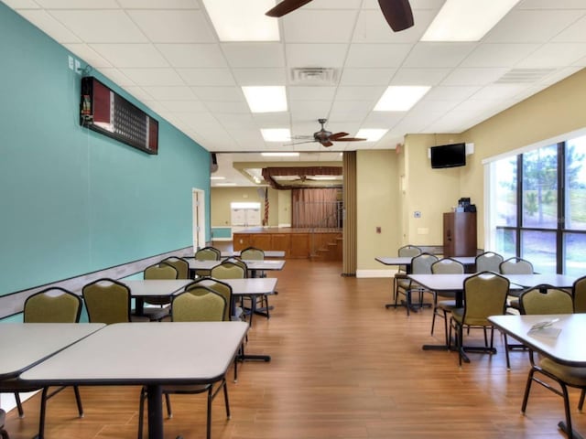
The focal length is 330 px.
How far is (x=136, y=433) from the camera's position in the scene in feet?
7.77

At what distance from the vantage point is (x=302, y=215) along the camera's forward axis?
1730 centimetres

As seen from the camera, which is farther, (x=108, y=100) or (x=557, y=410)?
(x=108, y=100)

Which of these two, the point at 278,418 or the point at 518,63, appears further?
the point at 518,63

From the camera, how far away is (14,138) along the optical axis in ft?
8.96

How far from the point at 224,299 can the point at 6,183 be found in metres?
1.99

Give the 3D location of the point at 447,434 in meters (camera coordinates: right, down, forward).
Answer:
(1.07, 1.50, 2.31)

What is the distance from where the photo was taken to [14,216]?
272cm

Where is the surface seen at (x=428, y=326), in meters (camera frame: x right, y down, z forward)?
(1.89, 1.50, 4.62)

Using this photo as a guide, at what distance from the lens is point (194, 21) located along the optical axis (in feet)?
9.54

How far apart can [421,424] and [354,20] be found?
3.32m

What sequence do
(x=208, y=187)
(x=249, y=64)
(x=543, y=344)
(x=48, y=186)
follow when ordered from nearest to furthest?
1. (x=543, y=344)
2. (x=48, y=186)
3. (x=249, y=64)
4. (x=208, y=187)

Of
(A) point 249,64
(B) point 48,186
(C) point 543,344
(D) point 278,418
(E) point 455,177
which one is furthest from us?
(E) point 455,177

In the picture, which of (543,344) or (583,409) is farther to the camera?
(583,409)

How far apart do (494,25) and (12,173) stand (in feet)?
14.4

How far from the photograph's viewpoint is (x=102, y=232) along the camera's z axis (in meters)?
3.92

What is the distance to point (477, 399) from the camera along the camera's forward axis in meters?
2.77

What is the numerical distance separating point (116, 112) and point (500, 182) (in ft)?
20.4

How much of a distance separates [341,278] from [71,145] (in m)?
6.35

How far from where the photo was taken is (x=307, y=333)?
14.3 feet

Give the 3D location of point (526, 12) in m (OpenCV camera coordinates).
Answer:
(2.00, -1.78, 2.84)

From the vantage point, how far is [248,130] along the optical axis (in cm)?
641

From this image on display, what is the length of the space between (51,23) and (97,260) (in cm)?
238
